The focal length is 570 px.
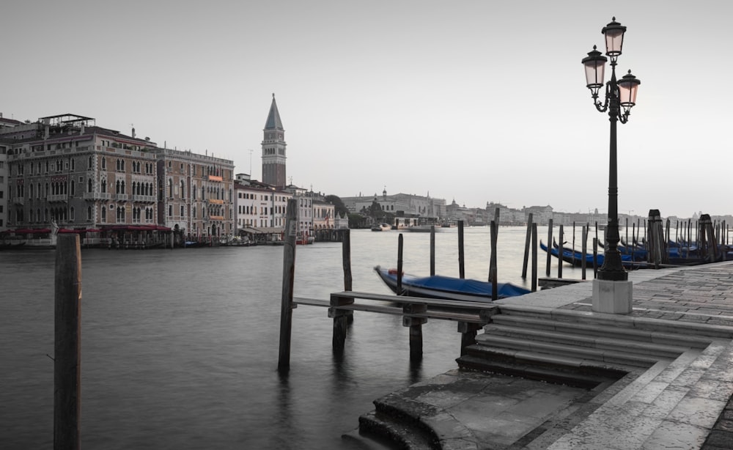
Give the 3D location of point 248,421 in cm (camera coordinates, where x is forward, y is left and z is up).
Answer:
(736, 152, -253)

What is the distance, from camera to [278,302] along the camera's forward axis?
2025 cm

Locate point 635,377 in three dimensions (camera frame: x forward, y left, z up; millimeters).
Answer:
(5215, -2456, -1393)

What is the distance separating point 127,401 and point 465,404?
5195 mm

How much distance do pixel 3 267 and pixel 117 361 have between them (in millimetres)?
26193

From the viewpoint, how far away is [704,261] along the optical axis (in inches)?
925

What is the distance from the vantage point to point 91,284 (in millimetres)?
24266

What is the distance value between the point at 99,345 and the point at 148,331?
187 cm

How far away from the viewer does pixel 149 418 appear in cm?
745

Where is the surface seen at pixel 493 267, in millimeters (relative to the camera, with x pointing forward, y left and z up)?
(14289, -3176, -1071)

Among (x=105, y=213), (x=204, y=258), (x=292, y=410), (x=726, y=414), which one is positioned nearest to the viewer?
(x=726, y=414)

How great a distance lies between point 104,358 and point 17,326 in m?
5.19

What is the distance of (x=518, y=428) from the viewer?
4.97 metres

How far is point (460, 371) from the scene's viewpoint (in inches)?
264

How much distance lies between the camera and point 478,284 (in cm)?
1463

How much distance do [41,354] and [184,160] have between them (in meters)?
51.0

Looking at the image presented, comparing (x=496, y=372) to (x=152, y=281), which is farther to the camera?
(x=152, y=281)

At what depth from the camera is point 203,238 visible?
196 feet

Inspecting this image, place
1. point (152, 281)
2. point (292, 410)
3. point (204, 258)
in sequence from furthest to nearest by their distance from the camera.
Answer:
point (204, 258) → point (152, 281) → point (292, 410)

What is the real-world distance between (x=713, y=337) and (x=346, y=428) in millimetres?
4110

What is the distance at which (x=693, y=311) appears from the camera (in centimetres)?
679

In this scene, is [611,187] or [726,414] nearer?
[726,414]

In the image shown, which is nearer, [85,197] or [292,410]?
[292,410]
